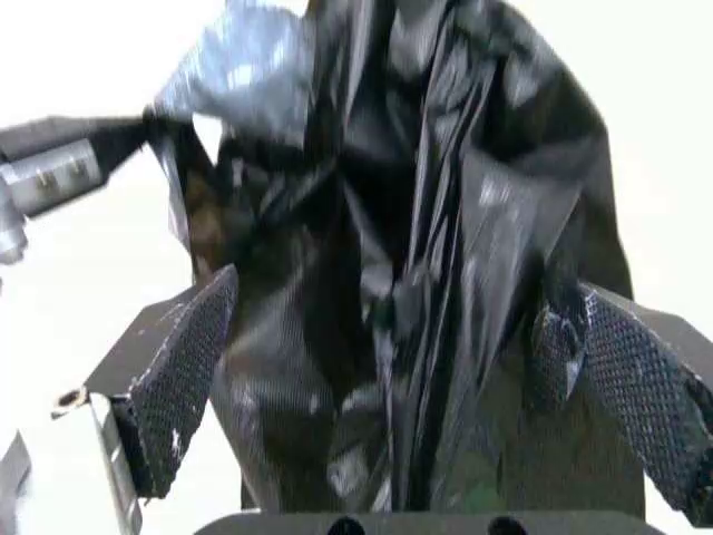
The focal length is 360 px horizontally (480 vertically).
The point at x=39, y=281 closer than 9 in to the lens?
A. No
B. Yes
A
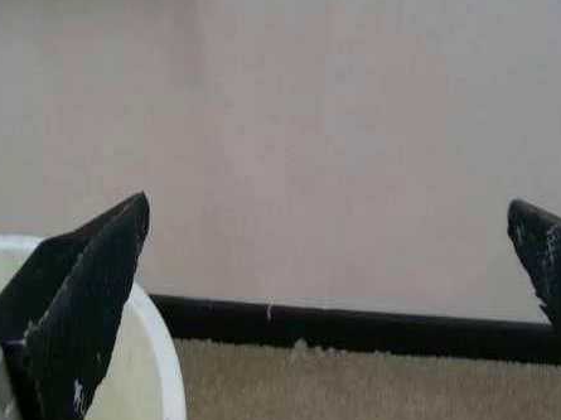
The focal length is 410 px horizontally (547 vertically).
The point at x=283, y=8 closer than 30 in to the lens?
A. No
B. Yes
B
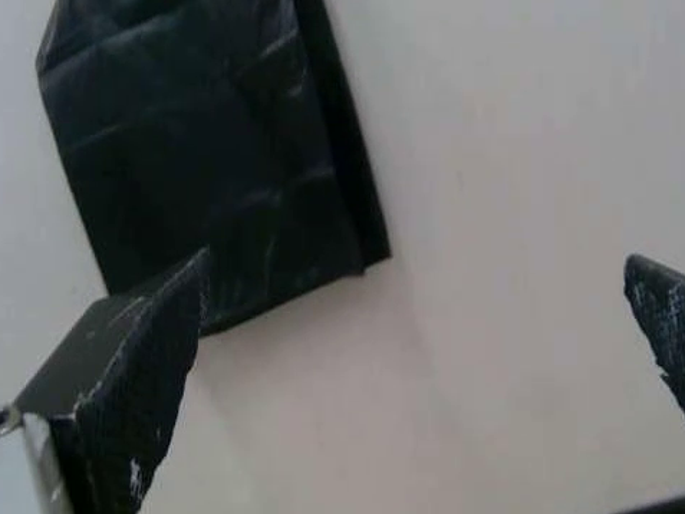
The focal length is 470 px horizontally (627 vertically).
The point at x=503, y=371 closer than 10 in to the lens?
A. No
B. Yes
A
